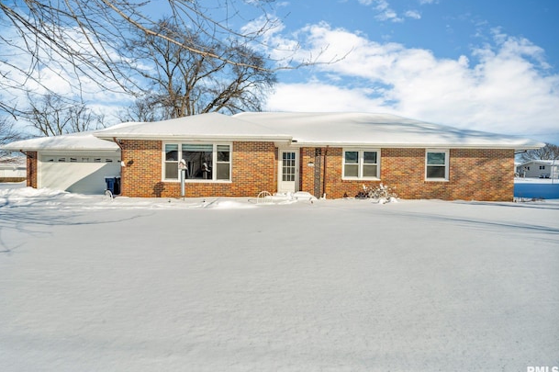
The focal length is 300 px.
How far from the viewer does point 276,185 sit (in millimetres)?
14570

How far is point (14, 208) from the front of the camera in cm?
941

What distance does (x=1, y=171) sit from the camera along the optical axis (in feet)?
149

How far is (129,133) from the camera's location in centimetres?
1203

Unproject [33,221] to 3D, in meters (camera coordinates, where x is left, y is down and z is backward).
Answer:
(5.79, 0.84, -7.08)

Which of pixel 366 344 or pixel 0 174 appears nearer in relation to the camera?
pixel 366 344

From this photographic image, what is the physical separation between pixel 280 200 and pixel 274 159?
7.99ft

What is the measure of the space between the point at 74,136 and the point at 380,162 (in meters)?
17.5

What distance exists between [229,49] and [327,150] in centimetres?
1019

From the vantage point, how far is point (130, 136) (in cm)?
1208

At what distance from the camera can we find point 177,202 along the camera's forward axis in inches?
429

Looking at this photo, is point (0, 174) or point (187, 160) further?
point (0, 174)

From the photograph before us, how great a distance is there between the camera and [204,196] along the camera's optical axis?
12.7 metres

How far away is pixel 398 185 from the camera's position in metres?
13.6

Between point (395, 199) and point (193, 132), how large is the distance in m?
8.55

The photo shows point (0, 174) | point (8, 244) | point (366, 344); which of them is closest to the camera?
point (366, 344)

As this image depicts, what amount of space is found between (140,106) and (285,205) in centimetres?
2601

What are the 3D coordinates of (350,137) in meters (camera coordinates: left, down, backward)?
(-3.22, -2.22, -13.80)

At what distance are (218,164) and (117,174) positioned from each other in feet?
25.8

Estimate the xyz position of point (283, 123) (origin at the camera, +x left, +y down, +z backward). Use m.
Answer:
(-0.21, -3.55, -17.22)

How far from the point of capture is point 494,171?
44.1ft

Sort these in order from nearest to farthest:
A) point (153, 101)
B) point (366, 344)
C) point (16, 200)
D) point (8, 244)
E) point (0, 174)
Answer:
point (366, 344) < point (8, 244) < point (16, 200) < point (153, 101) < point (0, 174)
